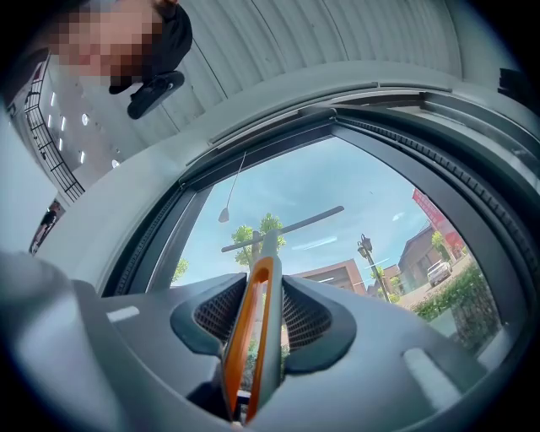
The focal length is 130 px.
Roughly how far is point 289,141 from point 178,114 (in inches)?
61.00

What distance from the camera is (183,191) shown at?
59.9 cm

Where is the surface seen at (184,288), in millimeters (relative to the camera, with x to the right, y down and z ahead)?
(-53, 48, 66)

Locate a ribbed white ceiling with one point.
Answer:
[295, 42]

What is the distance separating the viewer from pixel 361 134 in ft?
0.99

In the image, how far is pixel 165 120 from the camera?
43.33 inches

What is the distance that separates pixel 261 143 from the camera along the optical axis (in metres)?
0.50

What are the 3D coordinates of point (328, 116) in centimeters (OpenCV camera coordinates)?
(25.8, -40.5, 42.4)

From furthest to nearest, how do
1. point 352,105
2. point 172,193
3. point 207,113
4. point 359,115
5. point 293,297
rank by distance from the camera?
point 207,113 → point 172,193 → point 352,105 → point 359,115 → point 293,297

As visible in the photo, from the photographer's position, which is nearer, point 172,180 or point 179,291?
point 179,291

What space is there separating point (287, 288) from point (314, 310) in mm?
31

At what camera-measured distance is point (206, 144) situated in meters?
1.04

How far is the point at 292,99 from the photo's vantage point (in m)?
0.90

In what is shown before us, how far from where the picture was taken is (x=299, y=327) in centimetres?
7.1

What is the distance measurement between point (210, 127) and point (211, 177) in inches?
34.03

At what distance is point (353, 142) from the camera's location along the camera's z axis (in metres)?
0.36

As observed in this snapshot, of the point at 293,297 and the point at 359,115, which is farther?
the point at 359,115

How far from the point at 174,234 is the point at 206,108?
4.697 ft
